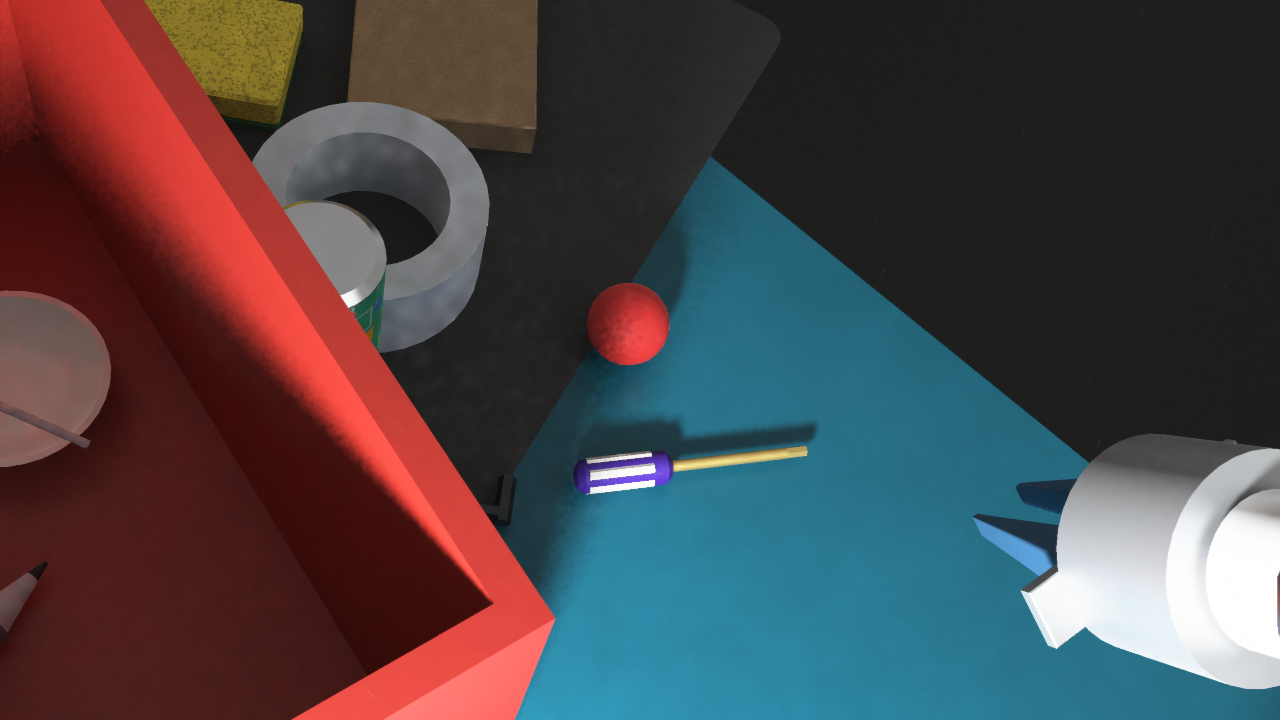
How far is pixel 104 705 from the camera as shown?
0.636 meters

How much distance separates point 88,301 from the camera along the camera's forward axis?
72.4 centimetres

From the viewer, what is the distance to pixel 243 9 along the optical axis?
31.41 inches

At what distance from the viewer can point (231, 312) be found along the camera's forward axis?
0.580m

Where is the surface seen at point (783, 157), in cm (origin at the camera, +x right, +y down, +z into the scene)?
(16.6, -23.5, 180.9)

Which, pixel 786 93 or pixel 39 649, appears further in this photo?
pixel 786 93

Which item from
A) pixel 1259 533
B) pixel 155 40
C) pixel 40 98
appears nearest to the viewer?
pixel 1259 533

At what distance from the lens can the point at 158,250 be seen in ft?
2.105

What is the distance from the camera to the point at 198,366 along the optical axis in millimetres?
677

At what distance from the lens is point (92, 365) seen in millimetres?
692

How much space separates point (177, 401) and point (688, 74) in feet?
1.099

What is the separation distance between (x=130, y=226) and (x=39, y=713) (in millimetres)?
205

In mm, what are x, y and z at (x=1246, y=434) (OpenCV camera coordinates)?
(676, 83, 1738)

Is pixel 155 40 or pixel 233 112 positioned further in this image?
pixel 233 112

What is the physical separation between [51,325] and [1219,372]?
4.648ft

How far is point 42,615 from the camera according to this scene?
64.9cm

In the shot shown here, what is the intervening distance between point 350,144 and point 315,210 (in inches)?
5.60
